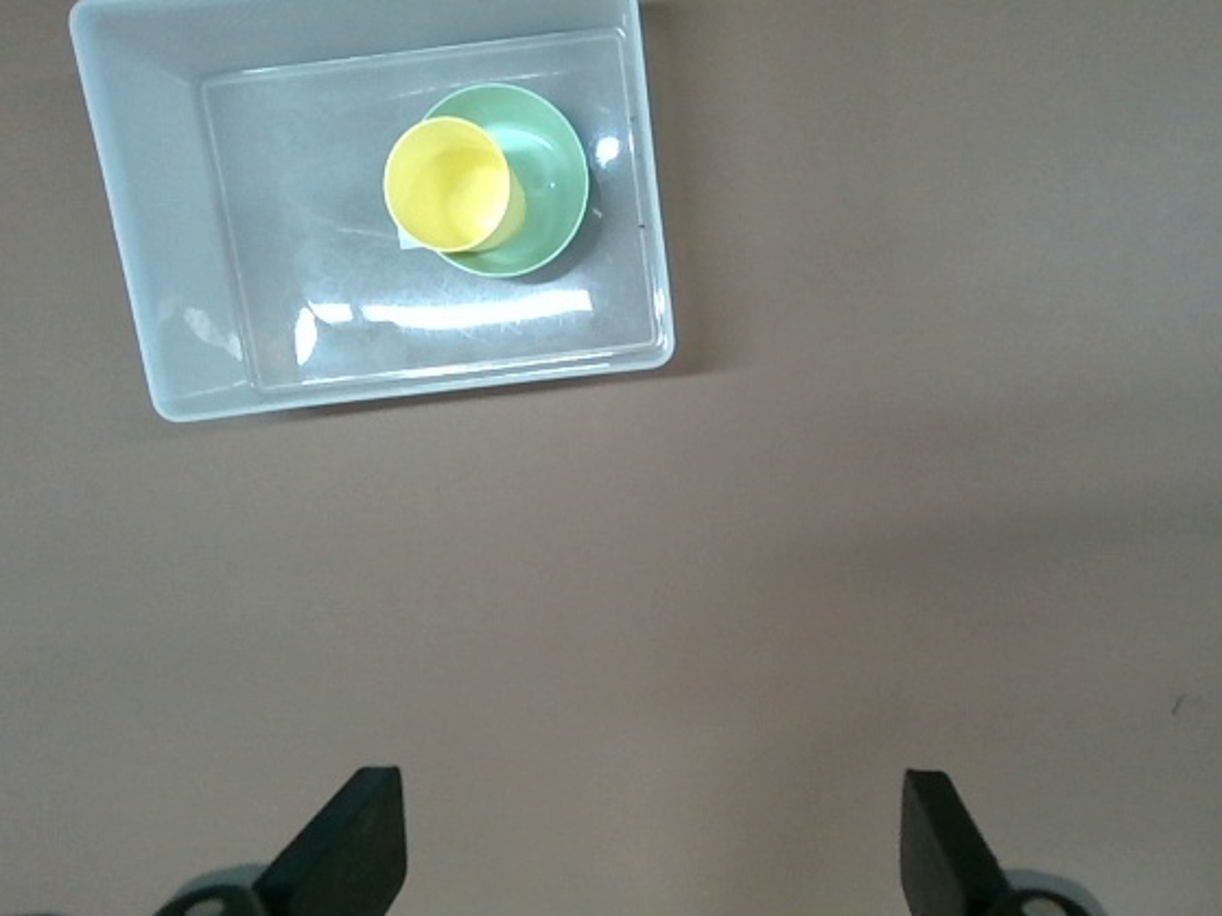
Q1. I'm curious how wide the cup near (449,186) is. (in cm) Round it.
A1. I'd put it at 8 centimetres.

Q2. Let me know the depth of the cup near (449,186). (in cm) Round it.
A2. Looks like 54 centimetres.

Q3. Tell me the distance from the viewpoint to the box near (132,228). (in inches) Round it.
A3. 20 inches or so.

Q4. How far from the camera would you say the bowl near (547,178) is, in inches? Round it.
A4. I'd say 23 inches.

